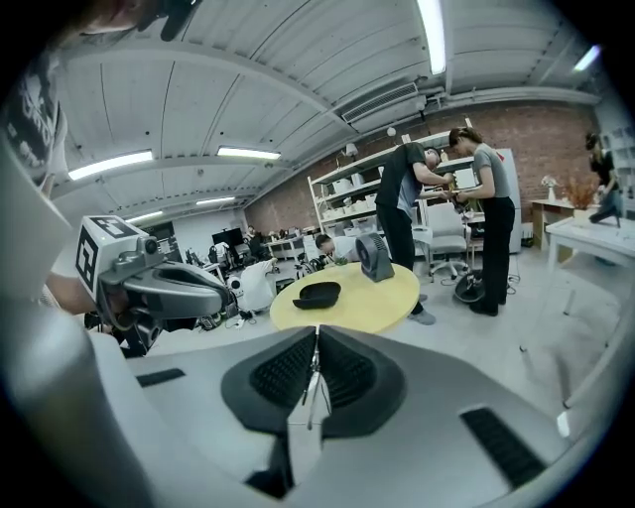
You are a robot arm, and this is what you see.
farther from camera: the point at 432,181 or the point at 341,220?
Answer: point at 341,220
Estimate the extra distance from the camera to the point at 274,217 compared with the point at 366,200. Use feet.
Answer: 8.4
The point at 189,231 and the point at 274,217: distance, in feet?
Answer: 10.1
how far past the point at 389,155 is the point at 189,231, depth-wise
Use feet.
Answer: 7.2
